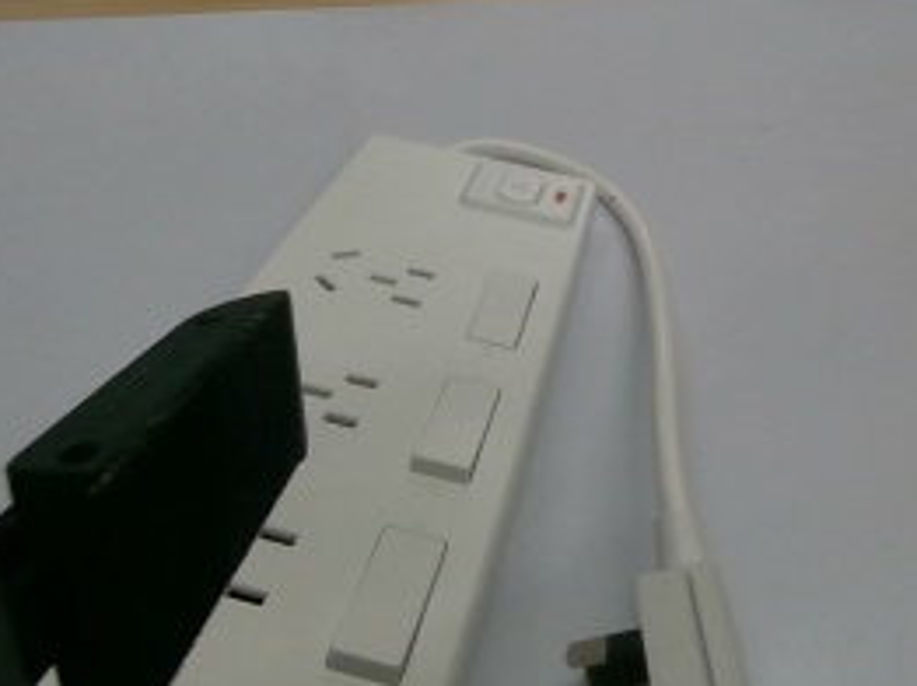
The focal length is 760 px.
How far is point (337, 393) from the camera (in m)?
0.184
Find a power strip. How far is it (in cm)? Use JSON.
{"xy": [425, 260], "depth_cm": 22.7}
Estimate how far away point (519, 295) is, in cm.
22.0
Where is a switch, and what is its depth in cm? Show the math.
Pixel: (376, 635)
Edge pixels: (355, 593), (421, 616)
Span in pixels = √((421 − 355)² + (616 − 593)²) = 70 px
True span ≈ 1.3 cm
Depth = focal length × true span ÷ span in pixels = 760 × 1.3 ÷ 70 = 14.1 cm
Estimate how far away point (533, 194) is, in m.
0.257
